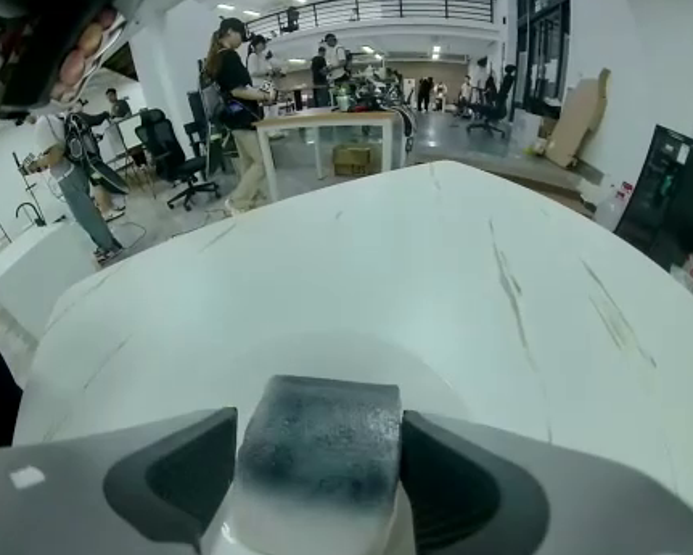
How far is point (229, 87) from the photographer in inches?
54.20

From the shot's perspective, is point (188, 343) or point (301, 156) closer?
point (188, 343)

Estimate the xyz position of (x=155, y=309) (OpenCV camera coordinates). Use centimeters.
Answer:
(-19.5, 3.1, 20.3)

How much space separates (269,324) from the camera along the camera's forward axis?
0.627 ft

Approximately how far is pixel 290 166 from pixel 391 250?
3486 millimetres

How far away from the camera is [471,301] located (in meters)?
0.197

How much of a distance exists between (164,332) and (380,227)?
253 millimetres

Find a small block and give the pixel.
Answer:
(312,473)

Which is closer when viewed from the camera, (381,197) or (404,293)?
(404,293)

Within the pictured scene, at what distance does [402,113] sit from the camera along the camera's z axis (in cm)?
144.5

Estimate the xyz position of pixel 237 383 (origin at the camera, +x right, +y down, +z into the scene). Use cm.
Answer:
(-7.7, 7.6, 15.3)

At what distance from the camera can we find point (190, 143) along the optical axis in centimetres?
278.4

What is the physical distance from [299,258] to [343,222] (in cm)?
7.9

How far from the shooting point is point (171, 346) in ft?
0.567

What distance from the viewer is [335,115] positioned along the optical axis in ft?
4.621

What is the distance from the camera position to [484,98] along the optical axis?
3.264 metres

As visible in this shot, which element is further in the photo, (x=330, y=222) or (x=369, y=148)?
(x=369, y=148)

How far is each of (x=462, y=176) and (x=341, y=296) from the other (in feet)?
1.146
